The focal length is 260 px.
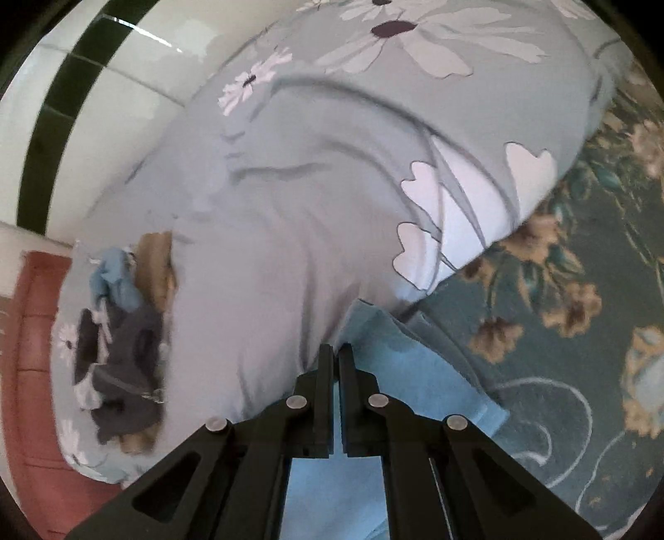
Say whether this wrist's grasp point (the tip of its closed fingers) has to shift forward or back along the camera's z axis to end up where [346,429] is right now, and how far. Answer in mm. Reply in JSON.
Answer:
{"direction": "back", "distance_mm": 59}

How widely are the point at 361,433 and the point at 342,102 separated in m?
0.19

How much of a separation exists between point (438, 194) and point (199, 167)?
37.6 cm

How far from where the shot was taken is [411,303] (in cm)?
14.3

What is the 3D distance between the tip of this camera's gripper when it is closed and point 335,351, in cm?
1.0

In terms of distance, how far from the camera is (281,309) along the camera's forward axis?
162mm

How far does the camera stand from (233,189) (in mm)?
216

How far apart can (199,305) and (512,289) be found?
238 mm

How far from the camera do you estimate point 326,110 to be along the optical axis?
154 mm

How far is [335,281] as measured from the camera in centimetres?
14.8

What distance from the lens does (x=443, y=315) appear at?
13.8cm

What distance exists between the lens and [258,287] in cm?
17.2

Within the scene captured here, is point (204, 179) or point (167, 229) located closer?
point (204, 179)

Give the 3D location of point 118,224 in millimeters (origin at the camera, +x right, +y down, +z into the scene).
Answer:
(-733, -212, 640)

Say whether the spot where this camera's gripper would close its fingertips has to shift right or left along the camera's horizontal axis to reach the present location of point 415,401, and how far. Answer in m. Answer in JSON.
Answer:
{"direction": "right", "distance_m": 0.044}

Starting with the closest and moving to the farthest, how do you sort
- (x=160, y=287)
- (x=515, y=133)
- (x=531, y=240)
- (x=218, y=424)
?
(x=218, y=424)
(x=515, y=133)
(x=531, y=240)
(x=160, y=287)

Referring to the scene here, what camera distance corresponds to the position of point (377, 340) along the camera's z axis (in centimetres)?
12.8

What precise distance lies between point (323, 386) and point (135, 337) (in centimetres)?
24.4

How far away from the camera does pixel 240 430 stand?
69mm

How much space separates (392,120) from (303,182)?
72 millimetres

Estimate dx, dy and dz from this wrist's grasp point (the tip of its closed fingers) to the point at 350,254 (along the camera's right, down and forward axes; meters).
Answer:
(0.010, -0.055, 0.015)

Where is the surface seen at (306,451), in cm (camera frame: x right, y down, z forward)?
(-0.7, 5.0, 6.6)

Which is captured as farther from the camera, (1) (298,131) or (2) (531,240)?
(1) (298,131)

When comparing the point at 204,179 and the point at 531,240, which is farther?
the point at 204,179

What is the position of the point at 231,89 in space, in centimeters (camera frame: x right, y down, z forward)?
(-20.8, -41.5, 39.3)

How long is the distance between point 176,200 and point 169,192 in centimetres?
8.9

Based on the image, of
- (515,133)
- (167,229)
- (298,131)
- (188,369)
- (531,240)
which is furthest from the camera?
(167,229)
